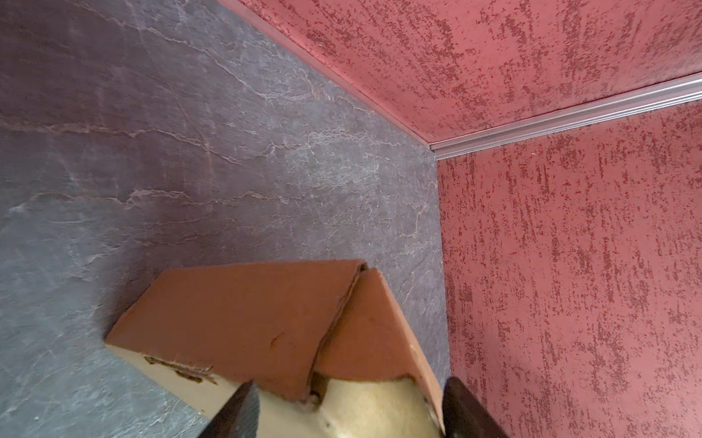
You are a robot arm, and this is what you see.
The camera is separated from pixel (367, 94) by 45.4 cm.
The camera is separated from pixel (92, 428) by 16.1 cm.
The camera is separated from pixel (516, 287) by 65.3 cm.
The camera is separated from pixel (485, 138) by 68.5 cm.
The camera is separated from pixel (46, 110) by 16.1 cm.
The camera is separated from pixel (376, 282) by 11.0 cm.
